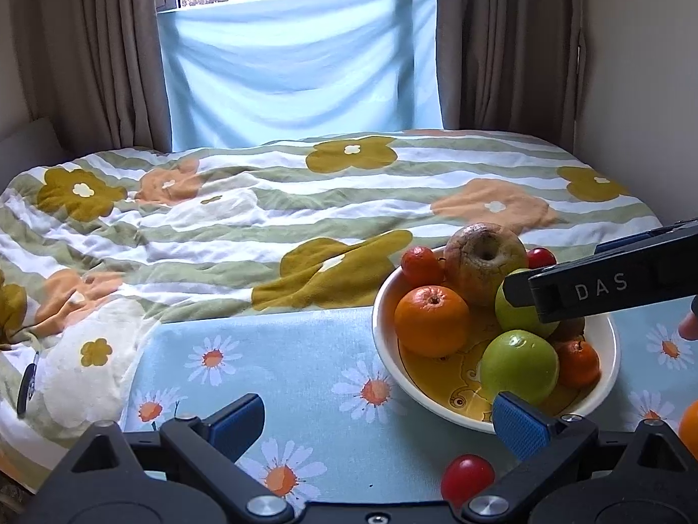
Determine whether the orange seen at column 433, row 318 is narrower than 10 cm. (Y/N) Y
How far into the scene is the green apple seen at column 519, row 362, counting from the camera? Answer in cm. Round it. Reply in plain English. Somewhere near 22 cm.
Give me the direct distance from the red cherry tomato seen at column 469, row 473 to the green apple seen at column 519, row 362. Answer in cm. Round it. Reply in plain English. ~7 cm
